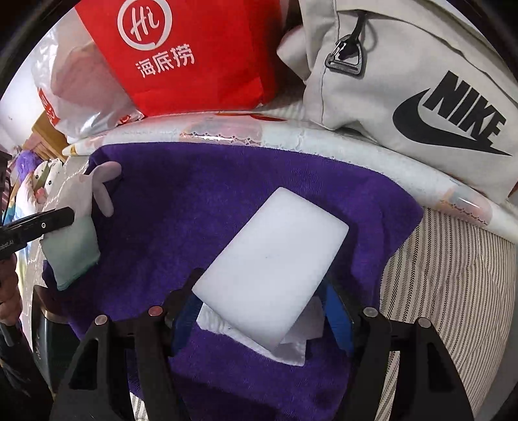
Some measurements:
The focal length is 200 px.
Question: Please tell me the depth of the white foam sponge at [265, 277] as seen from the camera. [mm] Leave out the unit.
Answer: 92

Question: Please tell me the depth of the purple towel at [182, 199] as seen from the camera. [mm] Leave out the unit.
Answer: 175

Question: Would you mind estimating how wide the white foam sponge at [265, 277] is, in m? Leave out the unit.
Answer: 0.049

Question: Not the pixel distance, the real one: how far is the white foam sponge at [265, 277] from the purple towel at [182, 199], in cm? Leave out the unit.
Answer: 12.1

